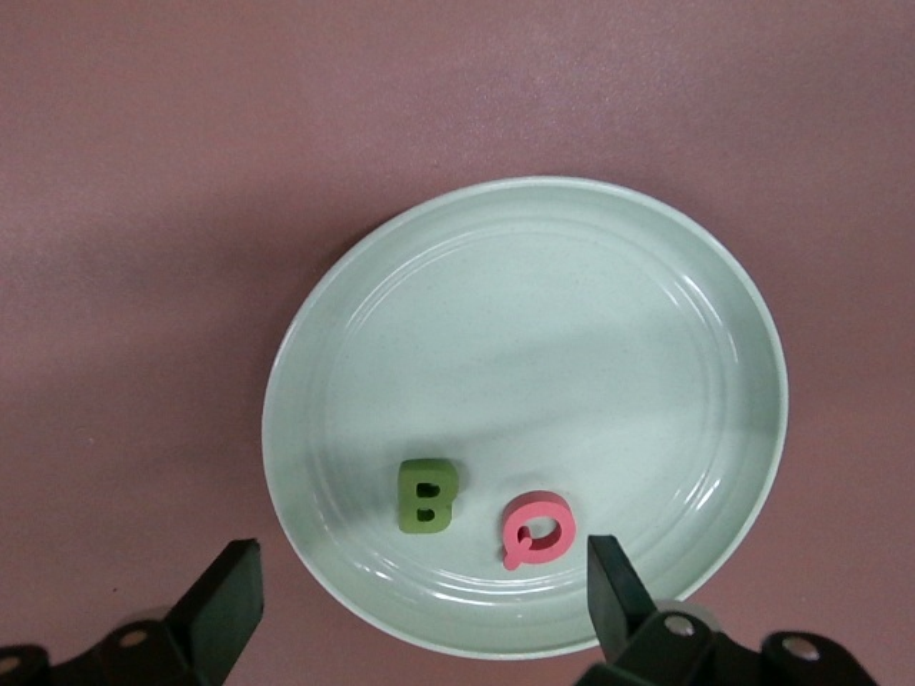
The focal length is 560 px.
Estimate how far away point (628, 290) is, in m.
0.21
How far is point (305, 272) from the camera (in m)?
0.21
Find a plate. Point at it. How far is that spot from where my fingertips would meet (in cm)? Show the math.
Where the fingertips would meet: pixel (424, 546), depth ≈ 16.4 cm
Plate: pixel (551, 335), depth ≈ 21.9 cm
Ahead = object depth - fingertip depth = 21.9 - 16.4 = 5.5 cm
Right of the fingertips ≈ 4.6 cm
Down from the fingertips ≈ -6.4 cm
Total distance = sqrt(ahead^2 + right^2 + down^2) = sqrt(5.5^2 + 4.6^2 + (-6.4)^2) = 9.6 cm
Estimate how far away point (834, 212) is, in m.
0.21
